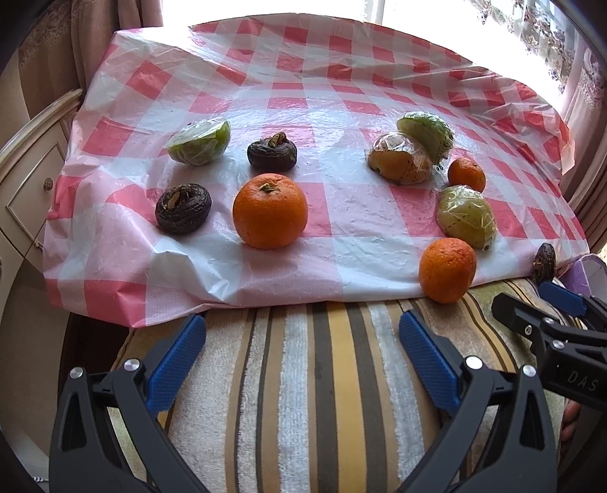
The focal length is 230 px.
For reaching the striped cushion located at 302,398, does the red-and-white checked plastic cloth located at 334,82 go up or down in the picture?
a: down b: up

a

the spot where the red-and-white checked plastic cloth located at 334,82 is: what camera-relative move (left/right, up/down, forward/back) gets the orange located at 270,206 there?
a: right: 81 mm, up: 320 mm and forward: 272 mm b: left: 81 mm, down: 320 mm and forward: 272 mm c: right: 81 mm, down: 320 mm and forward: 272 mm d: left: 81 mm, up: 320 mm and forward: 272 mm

a

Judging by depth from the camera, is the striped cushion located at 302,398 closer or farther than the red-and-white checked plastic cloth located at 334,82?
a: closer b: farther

a

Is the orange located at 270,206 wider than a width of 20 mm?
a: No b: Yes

b

